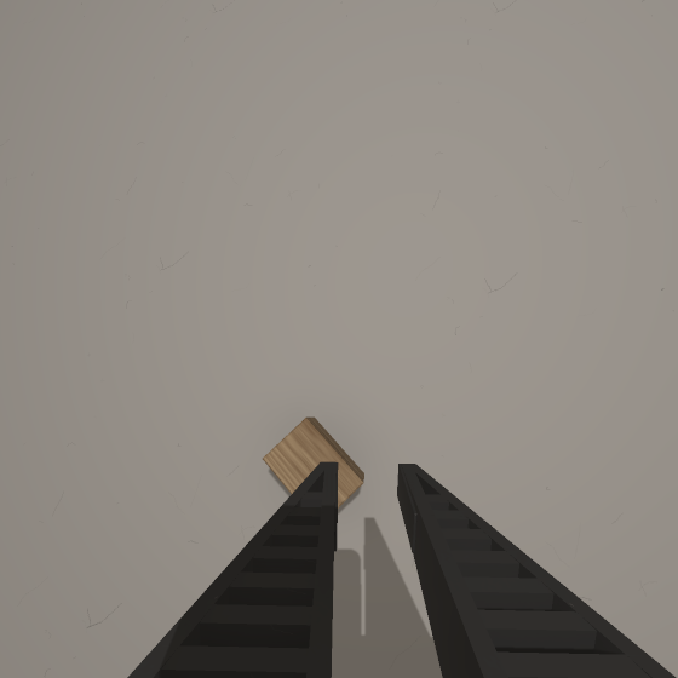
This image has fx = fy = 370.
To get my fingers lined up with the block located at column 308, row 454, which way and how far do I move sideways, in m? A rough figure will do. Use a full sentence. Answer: Laterally, the block located at column 308, row 454 lies away from the gripper tips by 0.03 meters left.
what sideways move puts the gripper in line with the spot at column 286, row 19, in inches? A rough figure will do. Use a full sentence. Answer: Taken left-right from the claw, the spot at column 286, row 19 is located 2 inches left.
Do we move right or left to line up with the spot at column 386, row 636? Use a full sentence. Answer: With respect to the fingers, the spot at column 386, row 636 is located on the right.
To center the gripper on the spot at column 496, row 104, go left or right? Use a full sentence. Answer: The spot at column 496, row 104 is positioned to the gripper's right.
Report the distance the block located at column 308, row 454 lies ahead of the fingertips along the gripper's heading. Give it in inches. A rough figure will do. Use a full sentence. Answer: In the gripper's forward direction, the gap from the tips to the block located at column 308, row 454 measures 4 inches.
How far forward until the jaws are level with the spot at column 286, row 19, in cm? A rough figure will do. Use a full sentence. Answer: In the gripper's forward direction, the gap from the tips to the spot at column 286, row 19 measures 26 centimeters.
